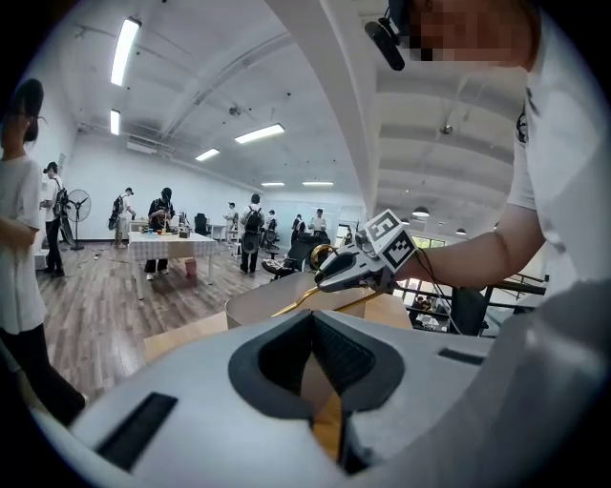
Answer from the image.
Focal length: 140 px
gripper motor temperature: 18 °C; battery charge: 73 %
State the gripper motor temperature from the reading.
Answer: The gripper motor temperature is 18 °C.
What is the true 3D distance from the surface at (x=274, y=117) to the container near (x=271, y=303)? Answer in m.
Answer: I'd say 3.86 meters.
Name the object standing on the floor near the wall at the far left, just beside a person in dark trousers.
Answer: A standing fan
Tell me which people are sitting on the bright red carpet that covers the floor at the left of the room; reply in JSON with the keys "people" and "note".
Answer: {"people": null, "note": "The floor at the left is not covered by a red carpet; it is bare wood-look planks, and the people there are standing."}
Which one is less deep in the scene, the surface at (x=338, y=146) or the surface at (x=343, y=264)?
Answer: The surface at (x=343, y=264) is closest.
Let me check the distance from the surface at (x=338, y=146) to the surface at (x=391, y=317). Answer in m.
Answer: Straight line: 4.26 meters.
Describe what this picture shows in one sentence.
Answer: A fisheye view of a bright, wood-floored room where several people stand around, with a person on the right holding a gripper device that has a black-and-white square marker on it.
